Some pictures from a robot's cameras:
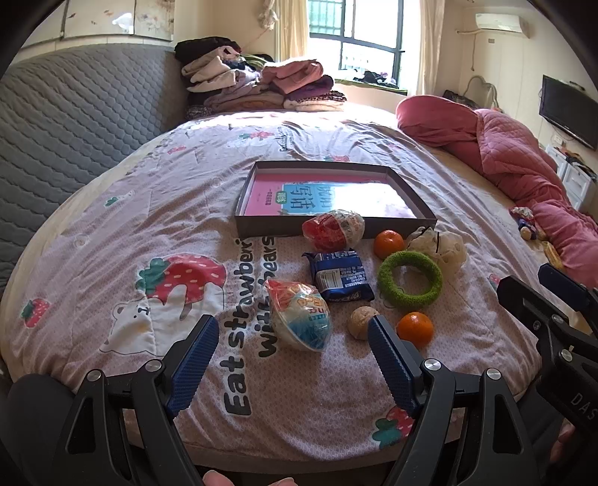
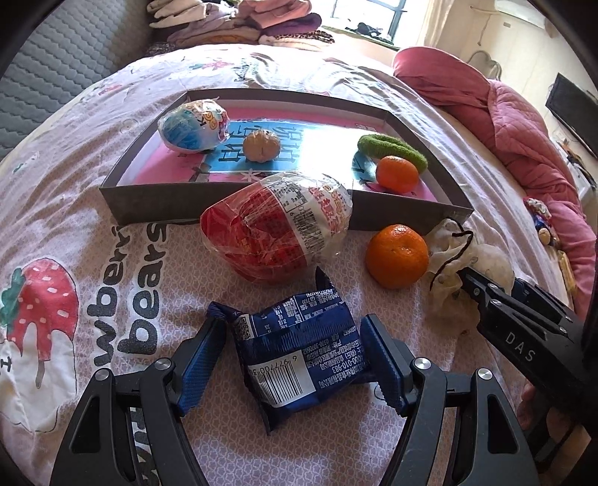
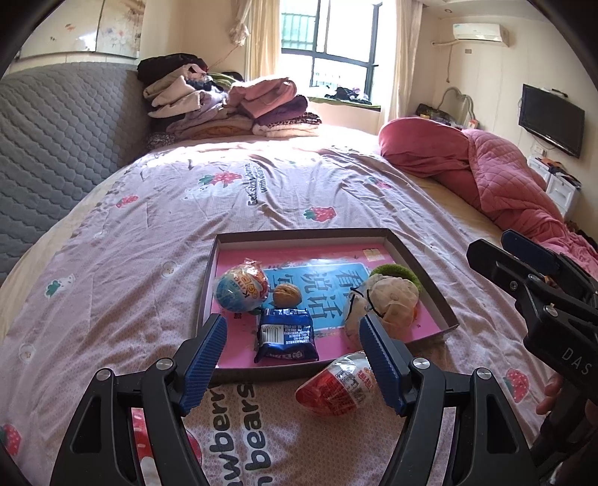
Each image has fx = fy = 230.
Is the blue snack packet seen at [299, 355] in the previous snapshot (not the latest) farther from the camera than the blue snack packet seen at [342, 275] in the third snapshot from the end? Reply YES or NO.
NO
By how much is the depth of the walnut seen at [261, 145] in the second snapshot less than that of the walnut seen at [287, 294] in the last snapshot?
98 millimetres
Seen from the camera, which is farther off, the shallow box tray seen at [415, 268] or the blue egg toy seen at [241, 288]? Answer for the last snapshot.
the shallow box tray
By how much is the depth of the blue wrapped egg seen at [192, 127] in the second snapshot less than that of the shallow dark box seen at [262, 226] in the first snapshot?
156 millimetres
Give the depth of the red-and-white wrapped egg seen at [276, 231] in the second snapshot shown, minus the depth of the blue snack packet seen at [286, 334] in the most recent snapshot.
-127 millimetres
